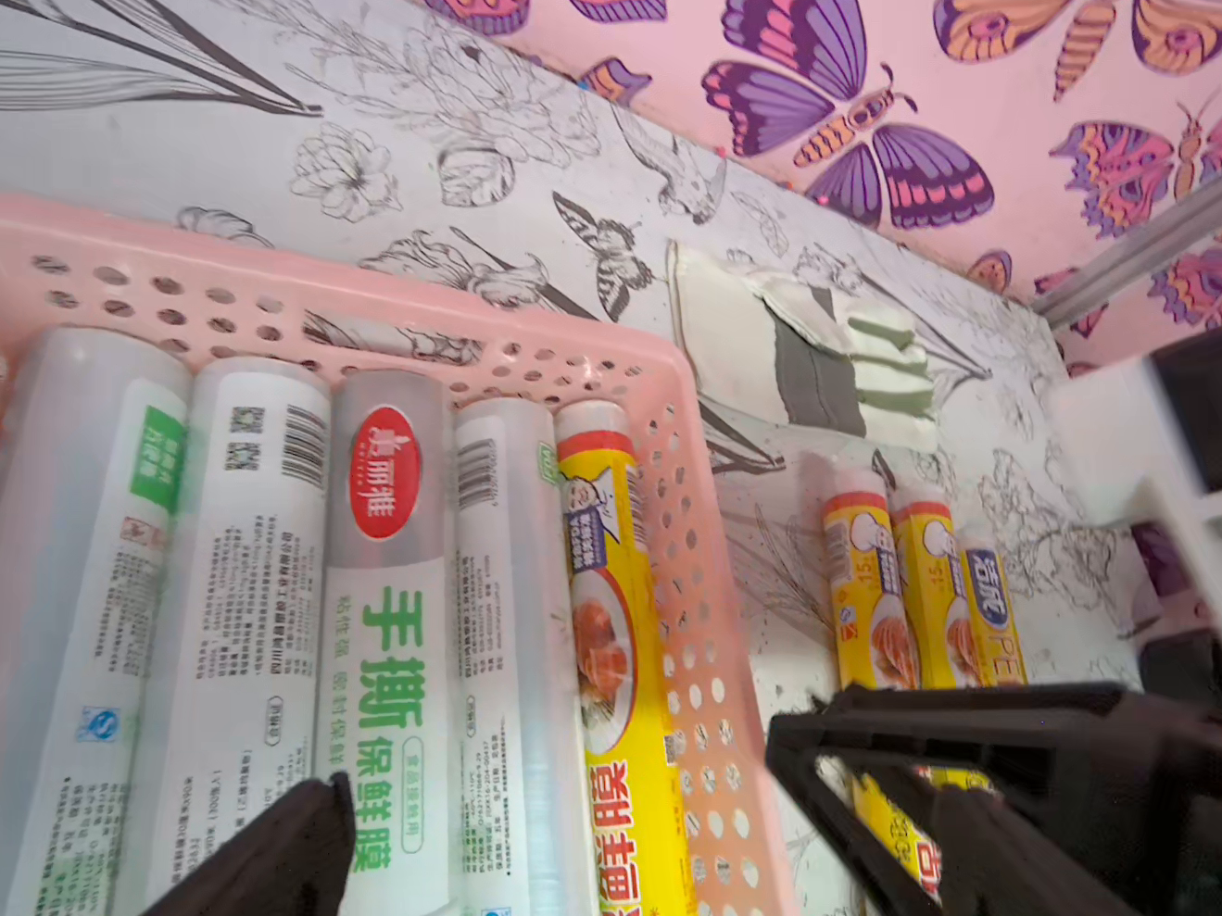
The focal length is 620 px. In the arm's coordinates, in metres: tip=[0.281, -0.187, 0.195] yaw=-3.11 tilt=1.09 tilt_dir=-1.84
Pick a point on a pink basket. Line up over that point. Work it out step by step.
Pink basket: at (17, 266)
Going straight down, the gripper lands at: (435, 844)
Gap right in the image ≈ -0.154 m
Gap up in the image ≈ 0.141 m
Image right, in the arm's axes = (cos(yaw), sin(yaw)) = (cos(-3.11), sin(-3.11)) = (-1.000, -0.032)
Image up, in the arm's axes = (-sin(yaw), cos(yaw)) = (0.032, -1.000)
Move = gap right · image right + gap up · image up = -0.154 · (-1.000, -0.032) + 0.141 · (0.032, -1.000) = (0.159, -0.136) m
Goal = tip + move = (0.281, -0.187) + (0.159, -0.136) = (0.440, -0.323) m
Distance to move = √(0.159² + (-0.136)²) = 0.209 m
Lined up already (within 0.02 m)? 0.209 ≥ 0.02, so no
